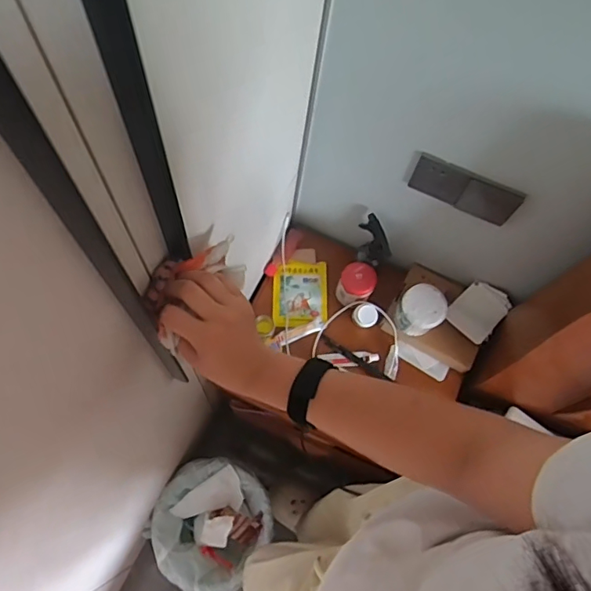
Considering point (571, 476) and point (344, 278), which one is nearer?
point (571, 476)

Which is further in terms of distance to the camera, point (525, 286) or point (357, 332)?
point (357, 332)

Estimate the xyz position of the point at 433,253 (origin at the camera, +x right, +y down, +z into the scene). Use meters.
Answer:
(0.270, -0.082, 0.982)

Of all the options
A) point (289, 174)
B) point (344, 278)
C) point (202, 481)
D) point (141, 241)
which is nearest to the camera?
point (141, 241)

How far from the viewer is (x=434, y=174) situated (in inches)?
30.88

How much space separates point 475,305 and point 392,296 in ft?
0.553

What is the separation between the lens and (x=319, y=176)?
91.6cm

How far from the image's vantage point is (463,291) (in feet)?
3.350

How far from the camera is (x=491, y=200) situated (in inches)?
30.31

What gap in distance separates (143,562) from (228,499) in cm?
33.2

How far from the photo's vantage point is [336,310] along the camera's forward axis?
1042 mm

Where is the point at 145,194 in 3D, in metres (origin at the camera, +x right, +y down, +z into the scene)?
(-0.116, -0.078, 0.387)

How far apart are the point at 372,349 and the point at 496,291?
0.265 m

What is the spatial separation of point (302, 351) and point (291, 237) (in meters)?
0.253

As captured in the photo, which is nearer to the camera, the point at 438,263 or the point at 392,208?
the point at 392,208

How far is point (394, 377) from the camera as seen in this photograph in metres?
0.996

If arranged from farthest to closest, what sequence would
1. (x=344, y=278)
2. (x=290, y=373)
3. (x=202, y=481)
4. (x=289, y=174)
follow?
(x=202, y=481) → (x=344, y=278) → (x=289, y=174) → (x=290, y=373)

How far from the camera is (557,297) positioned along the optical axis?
899mm

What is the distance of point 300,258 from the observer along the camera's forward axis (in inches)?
42.42

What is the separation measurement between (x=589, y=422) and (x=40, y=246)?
95.5 cm

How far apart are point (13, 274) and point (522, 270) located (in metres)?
0.824

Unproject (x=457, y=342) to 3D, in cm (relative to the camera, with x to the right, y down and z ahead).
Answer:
(31.4, 9.2, 96.9)

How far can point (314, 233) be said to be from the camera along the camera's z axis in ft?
3.554
